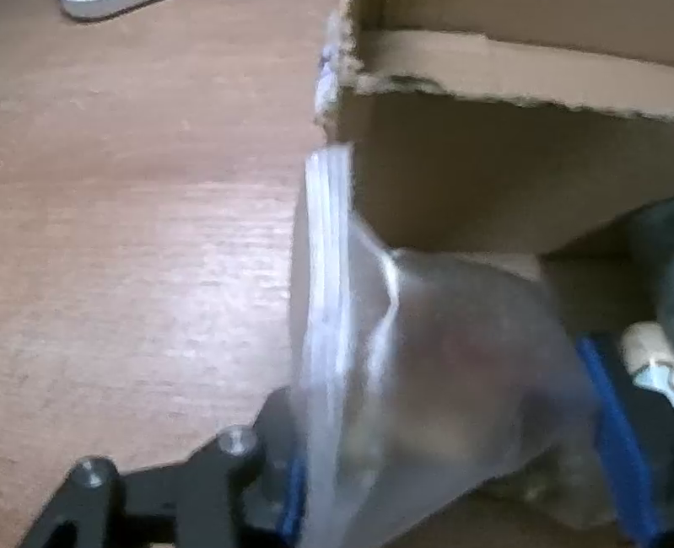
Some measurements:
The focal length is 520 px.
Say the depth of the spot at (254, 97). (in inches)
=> 7.3 in.
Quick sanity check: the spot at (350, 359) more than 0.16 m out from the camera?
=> No.
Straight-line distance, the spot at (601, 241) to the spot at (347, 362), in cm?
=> 10.1 cm.
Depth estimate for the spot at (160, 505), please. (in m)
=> 0.078 m.
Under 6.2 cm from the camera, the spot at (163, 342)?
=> No.
